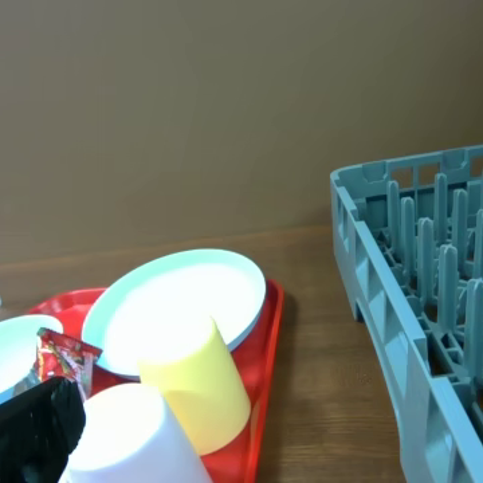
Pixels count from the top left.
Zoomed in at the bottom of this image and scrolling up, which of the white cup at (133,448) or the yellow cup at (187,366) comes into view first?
the white cup
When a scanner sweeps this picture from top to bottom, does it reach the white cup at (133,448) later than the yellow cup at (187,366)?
yes
